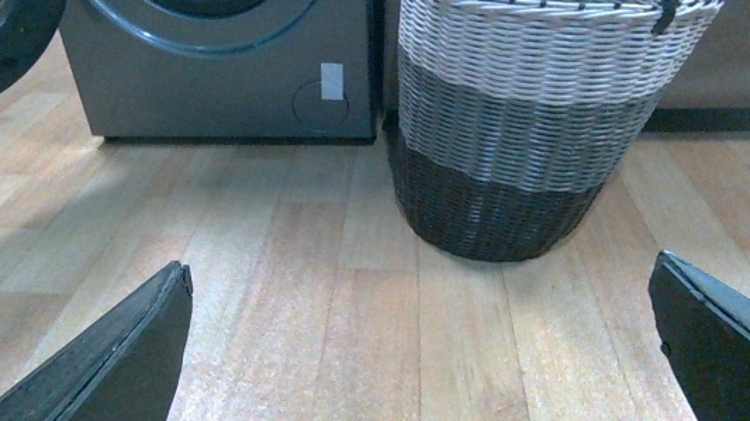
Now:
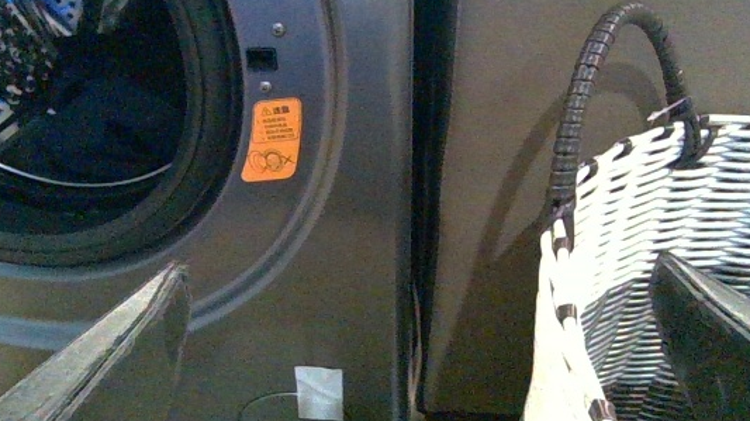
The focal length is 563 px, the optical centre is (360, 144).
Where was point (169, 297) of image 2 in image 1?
on the gripper
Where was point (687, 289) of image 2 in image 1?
on the gripper
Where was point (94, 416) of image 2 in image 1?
on the gripper
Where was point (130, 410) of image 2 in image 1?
on the gripper
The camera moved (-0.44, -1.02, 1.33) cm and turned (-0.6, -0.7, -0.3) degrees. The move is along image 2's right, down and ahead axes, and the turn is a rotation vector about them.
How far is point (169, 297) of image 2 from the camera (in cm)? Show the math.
Same point in image 1: it moves with the camera, so can't triangulate
Depth ≈ 9.0 cm
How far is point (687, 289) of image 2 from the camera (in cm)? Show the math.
Same point in image 1: it moves with the camera, so can't triangulate
Depth ≈ 8.9 cm
